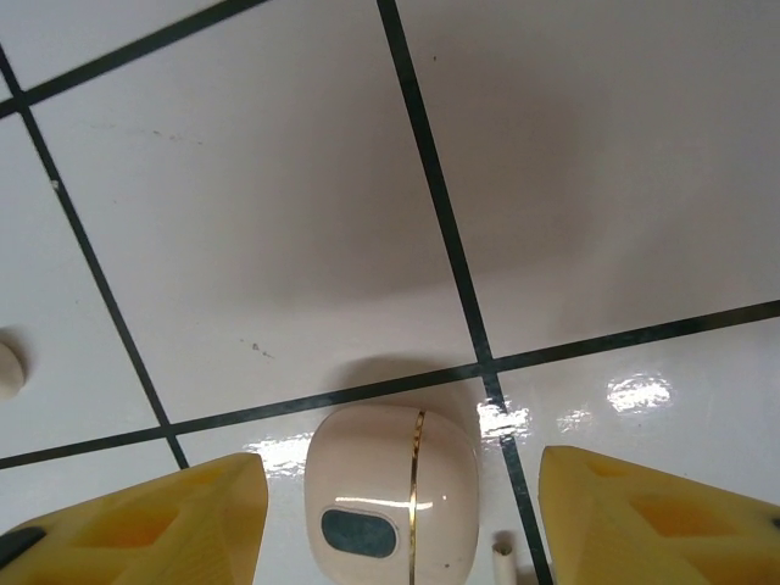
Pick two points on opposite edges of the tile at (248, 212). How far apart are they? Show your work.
True span: about 9.5 cm
Edge pixels: (198, 34), (300, 394)
Span in pixels = sqrt((300 - 198)^2 + (394 - 34)^2) = 374 px
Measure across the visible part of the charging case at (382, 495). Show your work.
True span: about 4.3 cm
Edge pixels: (305, 495), (478, 495)
Span in pixels = 478 - 305 = 173 px
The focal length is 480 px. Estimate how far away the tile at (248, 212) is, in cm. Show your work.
Depth = focal length * true span / span in pixels = 480 * 9.5 / 374 = 12.2 cm
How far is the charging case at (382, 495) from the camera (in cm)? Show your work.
Depth = focal length * true span / span in pixels = 480 * 4.3 / 173 = 11.9 cm
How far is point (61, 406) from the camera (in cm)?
15.4
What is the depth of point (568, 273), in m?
0.113
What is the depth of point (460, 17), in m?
0.102
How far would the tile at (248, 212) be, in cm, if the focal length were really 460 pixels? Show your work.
Depth = focal length * true span / span in pixels = 460 * 9.5 / 374 = 11.7 cm
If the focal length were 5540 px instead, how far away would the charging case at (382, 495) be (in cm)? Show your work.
Depth = focal length * true span / span in pixels = 5540 * 4.3 / 173 = 137.7 cm
